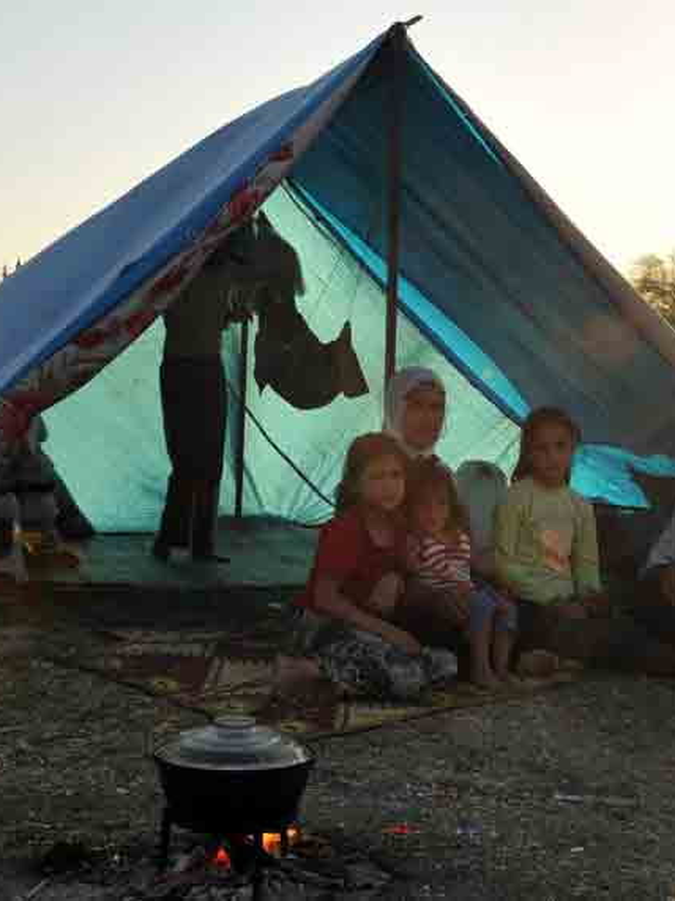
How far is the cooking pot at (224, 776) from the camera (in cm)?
255.3
